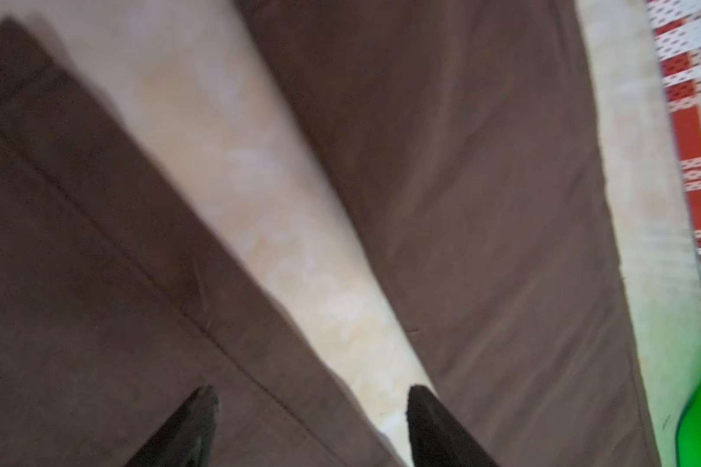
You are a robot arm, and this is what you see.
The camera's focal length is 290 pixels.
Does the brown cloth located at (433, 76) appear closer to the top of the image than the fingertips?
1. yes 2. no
1
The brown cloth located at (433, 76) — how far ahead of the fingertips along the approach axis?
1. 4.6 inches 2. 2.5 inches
1
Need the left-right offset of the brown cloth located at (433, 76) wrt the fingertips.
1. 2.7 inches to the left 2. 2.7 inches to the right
2
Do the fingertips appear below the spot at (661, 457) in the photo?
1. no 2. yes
1
